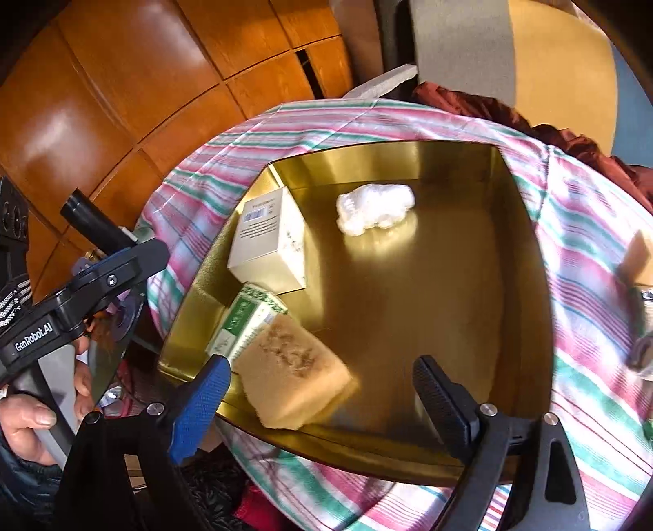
Tell me the distance from the viewpoint to pixel <486, 163>. 194 mm.
Tell me the distance from the viewpoint to the sponge at <289, 368>. 152 mm.
Tell me the distance from the viewpoint to pixel <356, 158>. 258 mm.
Tell me the distance from the viewpoint to pixel <328, 117>. 443 mm.
Tell me the distance from the viewpoint to pixel <518, 375>. 127 mm.
Tell me the distance from the viewpoint to pixel <321, 155>. 266 mm.
From the camera, how far is pixel <410, 221>? 228 mm.
